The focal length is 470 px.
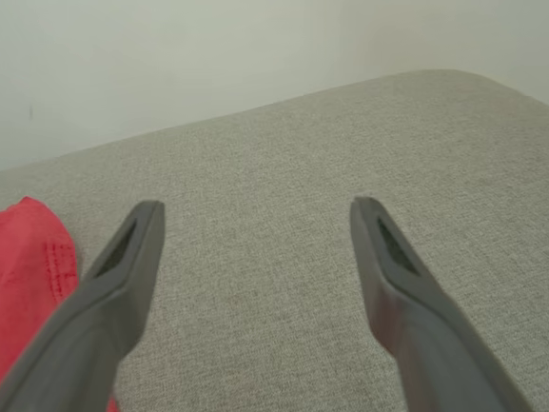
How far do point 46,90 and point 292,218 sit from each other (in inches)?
17.62

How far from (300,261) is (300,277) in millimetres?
12

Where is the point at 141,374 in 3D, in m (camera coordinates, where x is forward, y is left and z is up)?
(0.212, 0.060, -0.077)

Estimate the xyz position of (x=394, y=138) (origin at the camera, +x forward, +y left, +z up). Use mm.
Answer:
(354, -92, 52)

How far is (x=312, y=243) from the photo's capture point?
265mm

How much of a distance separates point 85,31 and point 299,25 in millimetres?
266

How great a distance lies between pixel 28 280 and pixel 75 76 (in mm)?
420

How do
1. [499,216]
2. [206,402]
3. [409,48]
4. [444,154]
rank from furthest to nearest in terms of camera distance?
[409,48] → [444,154] → [499,216] → [206,402]

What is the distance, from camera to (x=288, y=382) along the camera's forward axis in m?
0.20

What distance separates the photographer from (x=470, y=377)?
0.223 ft

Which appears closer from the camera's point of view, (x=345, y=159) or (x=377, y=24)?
(x=345, y=159)

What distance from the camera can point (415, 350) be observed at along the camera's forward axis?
0.248 ft

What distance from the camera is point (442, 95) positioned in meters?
0.42

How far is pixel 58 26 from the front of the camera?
1.807ft

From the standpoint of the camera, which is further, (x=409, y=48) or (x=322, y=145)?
(x=409, y=48)

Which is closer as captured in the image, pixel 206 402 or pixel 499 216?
pixel 206 402

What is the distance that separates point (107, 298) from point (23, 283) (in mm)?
179

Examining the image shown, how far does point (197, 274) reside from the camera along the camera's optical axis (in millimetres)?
257

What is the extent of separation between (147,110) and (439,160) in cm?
42.2

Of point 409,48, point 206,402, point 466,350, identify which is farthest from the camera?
point 409,48

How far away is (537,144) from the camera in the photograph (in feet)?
1.08

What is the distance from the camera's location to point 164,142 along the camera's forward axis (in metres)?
0.43

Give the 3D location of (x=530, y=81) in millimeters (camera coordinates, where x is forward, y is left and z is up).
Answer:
(703, -392, 191)
